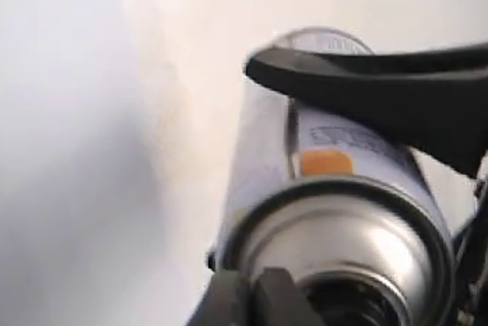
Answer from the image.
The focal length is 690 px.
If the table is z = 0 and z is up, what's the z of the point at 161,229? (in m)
0.000 m.
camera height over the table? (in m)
0.226 m.
